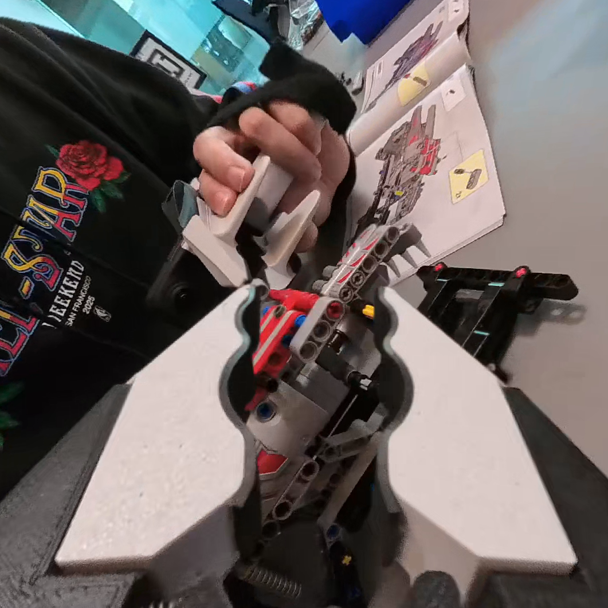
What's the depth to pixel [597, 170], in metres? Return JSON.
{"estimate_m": 0.215}
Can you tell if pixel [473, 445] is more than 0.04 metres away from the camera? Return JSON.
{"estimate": true}
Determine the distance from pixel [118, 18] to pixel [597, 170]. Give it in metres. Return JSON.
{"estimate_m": 6.140}
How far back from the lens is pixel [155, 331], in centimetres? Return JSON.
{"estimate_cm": 41.9}
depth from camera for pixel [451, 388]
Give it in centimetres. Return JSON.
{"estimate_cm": 9.0}
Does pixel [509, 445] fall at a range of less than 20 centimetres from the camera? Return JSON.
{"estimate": true}
